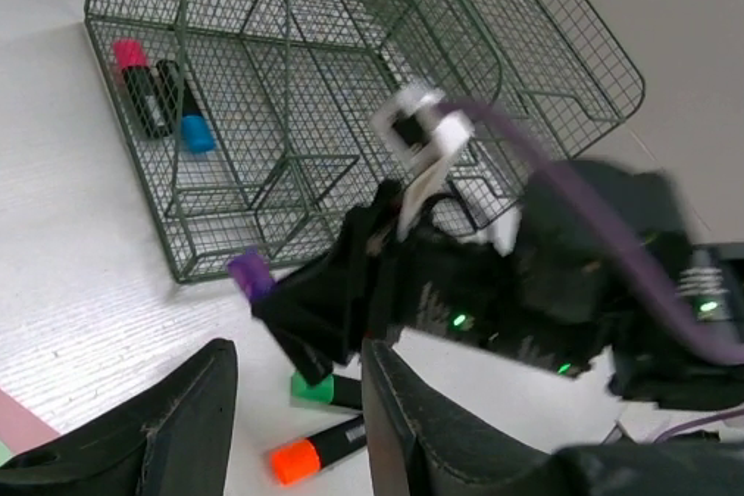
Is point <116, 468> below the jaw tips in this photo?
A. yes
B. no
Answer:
A
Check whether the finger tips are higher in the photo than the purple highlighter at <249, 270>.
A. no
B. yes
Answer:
A
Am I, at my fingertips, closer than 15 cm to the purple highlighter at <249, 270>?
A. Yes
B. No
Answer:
B
